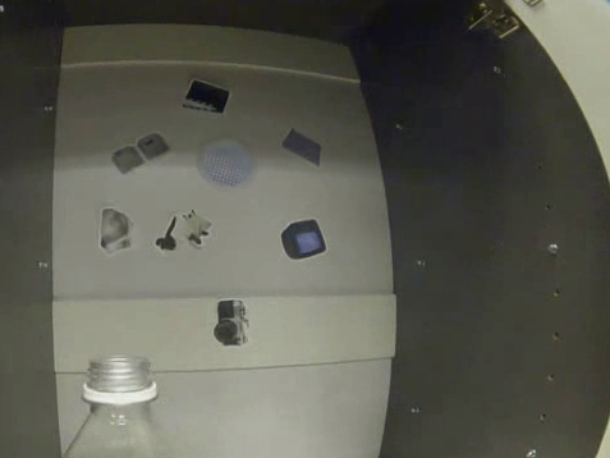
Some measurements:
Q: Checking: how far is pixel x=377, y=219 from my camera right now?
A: 46cm
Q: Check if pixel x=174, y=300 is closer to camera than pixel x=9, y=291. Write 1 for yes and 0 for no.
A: 0
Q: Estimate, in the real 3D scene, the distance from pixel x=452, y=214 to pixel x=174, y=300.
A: 27cm
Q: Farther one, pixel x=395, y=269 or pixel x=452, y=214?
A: pixel x=395, y=269
